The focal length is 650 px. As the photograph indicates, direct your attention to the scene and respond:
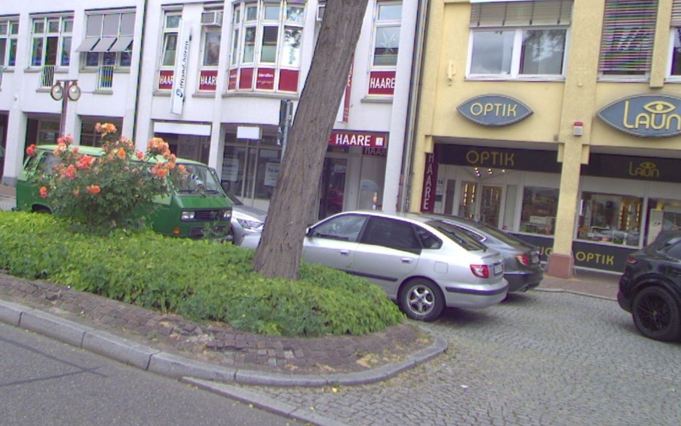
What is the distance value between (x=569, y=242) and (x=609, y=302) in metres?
2.94

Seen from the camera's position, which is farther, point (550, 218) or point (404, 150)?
point (550, 218)

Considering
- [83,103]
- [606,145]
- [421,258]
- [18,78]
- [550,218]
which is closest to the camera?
[421,258]

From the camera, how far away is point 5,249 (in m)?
7.38

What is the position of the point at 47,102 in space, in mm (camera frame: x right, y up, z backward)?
(-11614, 4231, -24863)

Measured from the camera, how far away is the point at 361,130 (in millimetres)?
18869

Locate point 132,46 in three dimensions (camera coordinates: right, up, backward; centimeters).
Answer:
(-743, 573, -2266)

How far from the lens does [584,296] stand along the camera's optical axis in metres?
14.0

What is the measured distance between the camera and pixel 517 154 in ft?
63.3

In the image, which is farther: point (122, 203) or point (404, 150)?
point (404, 150)

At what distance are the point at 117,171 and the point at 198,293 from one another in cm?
239

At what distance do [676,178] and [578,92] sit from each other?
145 inches

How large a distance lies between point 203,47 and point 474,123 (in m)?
9.65

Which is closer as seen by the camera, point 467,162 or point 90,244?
point 90,244

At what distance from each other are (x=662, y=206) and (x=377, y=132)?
25.2 feet

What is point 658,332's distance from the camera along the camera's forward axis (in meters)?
10.1

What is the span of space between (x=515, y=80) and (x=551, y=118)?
131 centimetres

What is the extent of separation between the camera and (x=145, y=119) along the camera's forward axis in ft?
73.6

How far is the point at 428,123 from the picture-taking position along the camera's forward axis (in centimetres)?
1796

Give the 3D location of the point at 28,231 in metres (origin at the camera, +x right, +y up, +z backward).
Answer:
(-4.01, -0.23, -8.07)

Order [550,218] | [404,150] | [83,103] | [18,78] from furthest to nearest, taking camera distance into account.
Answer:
[18,78], [83,103], [550,218], [404,150]

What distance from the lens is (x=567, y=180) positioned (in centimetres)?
1640

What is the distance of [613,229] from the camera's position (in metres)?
18.8
